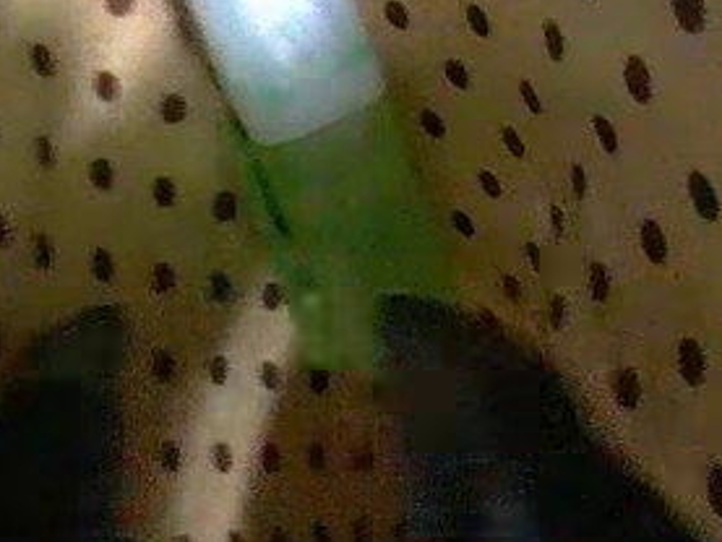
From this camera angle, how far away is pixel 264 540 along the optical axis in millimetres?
136

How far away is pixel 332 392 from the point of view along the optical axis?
0.457ft

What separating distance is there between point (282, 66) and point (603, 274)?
0.044 m

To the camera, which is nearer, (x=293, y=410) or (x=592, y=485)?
(x=592, y=485)

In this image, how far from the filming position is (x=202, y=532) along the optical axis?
133 mm

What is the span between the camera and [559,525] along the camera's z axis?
74 millimetres

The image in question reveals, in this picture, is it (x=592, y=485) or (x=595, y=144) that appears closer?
(x=592, y=485)

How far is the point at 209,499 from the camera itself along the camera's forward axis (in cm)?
13.5

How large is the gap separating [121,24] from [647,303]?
0.068m

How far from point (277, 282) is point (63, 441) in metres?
0.071

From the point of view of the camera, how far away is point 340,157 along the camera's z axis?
133 mm

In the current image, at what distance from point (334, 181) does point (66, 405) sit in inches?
2.48

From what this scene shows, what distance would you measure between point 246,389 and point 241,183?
28 mm

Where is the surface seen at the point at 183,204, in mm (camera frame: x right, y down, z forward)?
(-23, -9, 132)

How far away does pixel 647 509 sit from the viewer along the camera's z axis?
0.079 m

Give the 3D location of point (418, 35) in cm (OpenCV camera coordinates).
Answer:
(0.7, -3.0, 13.2)

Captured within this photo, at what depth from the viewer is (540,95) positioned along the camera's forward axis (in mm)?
118

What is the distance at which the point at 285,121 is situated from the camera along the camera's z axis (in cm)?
12.8

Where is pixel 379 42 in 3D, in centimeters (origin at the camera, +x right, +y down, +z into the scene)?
(0.2, -3.0, 13.7)

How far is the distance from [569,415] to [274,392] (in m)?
0.061

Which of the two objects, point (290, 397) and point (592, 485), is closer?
point (592, 485)
